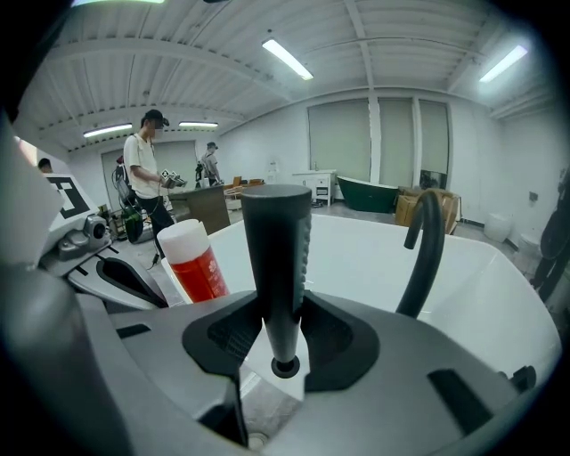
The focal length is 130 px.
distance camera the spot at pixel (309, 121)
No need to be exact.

315 cm.

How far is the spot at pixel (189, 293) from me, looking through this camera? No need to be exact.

16 cm.

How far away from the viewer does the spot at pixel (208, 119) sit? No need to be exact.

348 cm.

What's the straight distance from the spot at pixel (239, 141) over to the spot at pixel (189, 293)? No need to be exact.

590 cm.

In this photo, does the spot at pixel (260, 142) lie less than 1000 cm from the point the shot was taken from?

Yes.

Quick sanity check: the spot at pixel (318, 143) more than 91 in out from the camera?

Yes.

